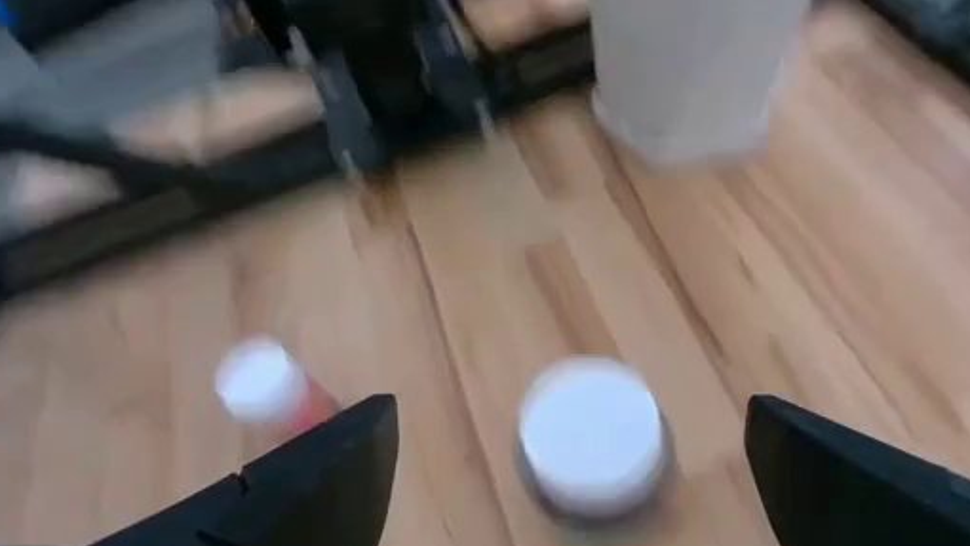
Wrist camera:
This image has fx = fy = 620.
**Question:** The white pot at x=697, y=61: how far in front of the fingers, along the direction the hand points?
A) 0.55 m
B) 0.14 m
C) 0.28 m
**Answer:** C)

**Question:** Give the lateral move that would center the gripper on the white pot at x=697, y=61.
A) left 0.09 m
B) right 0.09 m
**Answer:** B)

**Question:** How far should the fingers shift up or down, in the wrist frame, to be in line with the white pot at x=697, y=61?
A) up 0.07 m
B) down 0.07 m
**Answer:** A)

